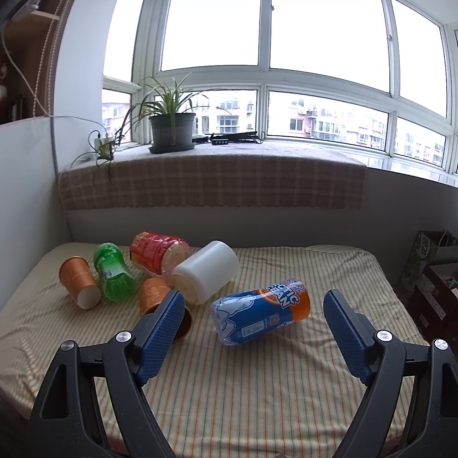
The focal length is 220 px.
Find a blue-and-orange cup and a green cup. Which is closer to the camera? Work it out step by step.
Blue-and-orange cup: pixel (262, 314), depth ≈ 24.8 cm
Green cup: pixel (112, 273), depth ≈ 28.9 cm
Compare the depths: 24.8 < 28.9
Answer: blue-and-orange cup
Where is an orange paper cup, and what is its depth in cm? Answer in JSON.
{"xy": [79, 282], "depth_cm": 26.2}
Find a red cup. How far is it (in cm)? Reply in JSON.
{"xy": [153, 252], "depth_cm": 32.3}
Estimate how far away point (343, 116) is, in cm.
112.0
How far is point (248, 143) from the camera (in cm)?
79.6
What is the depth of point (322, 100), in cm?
107.6
